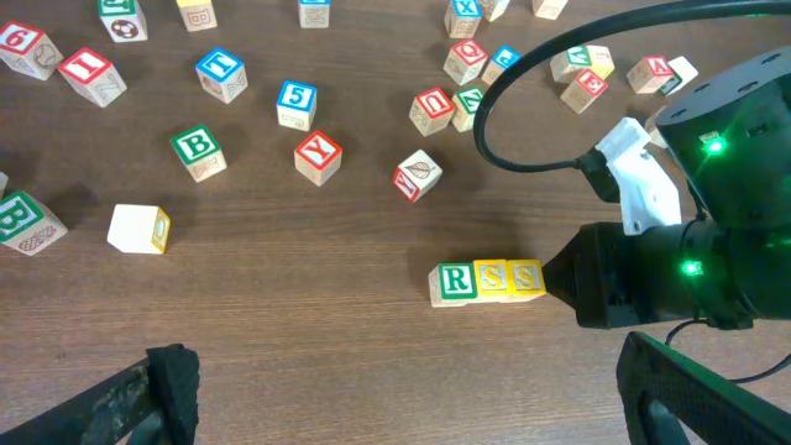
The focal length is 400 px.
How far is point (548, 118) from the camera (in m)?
0.450
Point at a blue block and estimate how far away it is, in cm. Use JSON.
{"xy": [220, 63], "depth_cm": 36.1}
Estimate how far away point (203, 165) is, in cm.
33.3
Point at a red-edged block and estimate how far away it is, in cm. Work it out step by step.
Position in the image: (317, 153)
Endpoints: (303, 172), (333, 142)
Size in the image = sqrt((333 - 303)^2 + (172 - 142)^2) = 42 px
Actual size: about 3.8 cm
Depth = focal length * actual size / size in the image = 400 * 3.8 / 42 = 36.2 cm
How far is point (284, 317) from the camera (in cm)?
31.9
